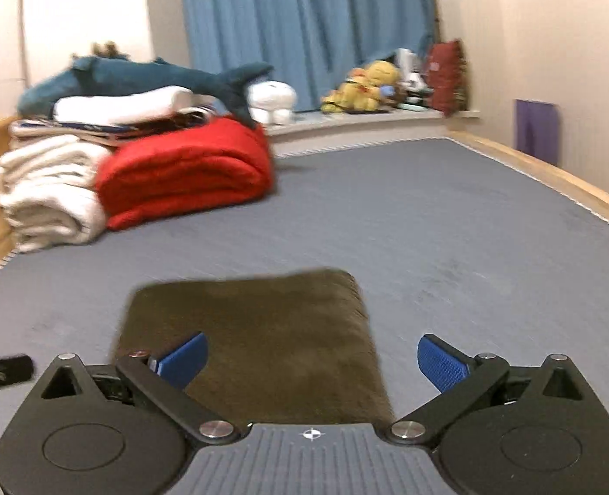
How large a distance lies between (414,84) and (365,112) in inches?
12.08

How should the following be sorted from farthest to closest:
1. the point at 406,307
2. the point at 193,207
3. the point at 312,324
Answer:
the point at 193,207 > the point at 406,307 > the point at 312,324

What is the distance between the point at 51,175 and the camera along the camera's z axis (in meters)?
0.90

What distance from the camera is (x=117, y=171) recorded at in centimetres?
86.7

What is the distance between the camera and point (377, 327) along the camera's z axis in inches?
16.46

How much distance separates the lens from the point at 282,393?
0.28 metres

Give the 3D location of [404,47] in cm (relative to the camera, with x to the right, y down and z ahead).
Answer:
(61.9, -128.5, 173.6)

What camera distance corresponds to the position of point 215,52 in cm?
173.7

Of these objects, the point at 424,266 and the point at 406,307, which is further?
the point at 424,266

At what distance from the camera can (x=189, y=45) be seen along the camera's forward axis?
1.69 metres

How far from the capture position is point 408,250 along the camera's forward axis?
1.876 ft

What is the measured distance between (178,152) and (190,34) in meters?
1.39

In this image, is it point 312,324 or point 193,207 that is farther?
point 193,207

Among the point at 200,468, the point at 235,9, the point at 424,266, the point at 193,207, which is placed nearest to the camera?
the point at 200,468

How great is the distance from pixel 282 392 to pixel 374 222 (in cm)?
49.0

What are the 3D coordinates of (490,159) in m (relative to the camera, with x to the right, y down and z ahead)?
(0.657, -0.320, 0.998)

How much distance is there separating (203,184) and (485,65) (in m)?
1.36

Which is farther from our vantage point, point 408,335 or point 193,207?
point 193,207

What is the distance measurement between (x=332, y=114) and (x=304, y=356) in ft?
4.85

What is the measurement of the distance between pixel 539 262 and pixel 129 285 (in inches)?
31.87

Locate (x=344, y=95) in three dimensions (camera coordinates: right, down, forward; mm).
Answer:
(194, -760, 1503)

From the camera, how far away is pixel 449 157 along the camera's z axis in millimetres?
1061

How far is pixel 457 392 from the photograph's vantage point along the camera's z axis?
0.227 feet
